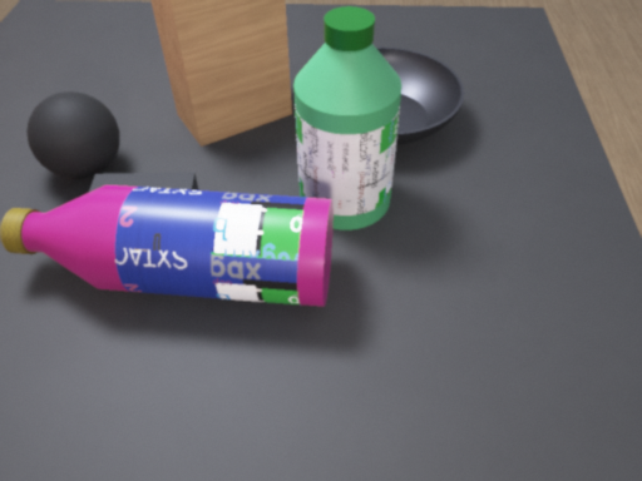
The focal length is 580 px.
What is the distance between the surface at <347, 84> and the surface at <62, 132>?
8.5 inches.
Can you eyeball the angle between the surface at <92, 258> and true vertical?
25°.
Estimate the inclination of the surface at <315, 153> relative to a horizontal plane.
90°.
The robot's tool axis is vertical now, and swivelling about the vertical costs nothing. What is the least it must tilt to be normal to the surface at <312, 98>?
54°.
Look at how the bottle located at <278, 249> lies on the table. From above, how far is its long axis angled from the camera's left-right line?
6°.
